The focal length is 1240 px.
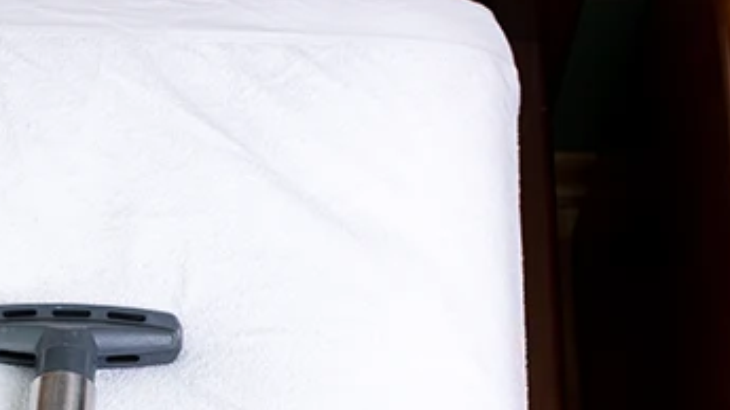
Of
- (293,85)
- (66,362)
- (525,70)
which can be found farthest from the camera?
(525,70)

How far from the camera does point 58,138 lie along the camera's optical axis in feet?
2.65

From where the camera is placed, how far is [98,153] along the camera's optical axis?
0.80 m

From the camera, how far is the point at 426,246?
31.5 inches

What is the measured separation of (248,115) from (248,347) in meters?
0.17

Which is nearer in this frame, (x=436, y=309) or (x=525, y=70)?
(x=436, y=309)

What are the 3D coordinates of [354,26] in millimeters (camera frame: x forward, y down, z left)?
(869, -124, 8)

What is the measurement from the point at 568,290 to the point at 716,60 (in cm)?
52

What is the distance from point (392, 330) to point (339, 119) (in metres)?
0.15

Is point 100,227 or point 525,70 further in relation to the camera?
point 525,70

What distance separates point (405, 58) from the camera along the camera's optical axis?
86 centimetres

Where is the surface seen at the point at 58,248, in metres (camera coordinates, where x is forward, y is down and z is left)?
(0.77, 0.03, 0.19)

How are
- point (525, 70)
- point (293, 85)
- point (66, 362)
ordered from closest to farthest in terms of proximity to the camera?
1. point (66, 362)
2. point (293, 85)
3. point (525, 70)

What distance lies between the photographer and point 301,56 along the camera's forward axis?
2.79ft

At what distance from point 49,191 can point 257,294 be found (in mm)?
153

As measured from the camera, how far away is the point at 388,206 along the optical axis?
0.81m

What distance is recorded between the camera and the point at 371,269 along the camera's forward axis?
30.8 inches

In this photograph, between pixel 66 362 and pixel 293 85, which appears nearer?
pixel 66 362

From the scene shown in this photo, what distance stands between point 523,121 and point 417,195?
216mm

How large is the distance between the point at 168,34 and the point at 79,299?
20 centimetres

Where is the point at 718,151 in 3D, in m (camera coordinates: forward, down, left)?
(0.89, -0.04, -0.24)

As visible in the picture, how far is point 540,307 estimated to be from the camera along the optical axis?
3.09 ft

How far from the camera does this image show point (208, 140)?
2.68 ft
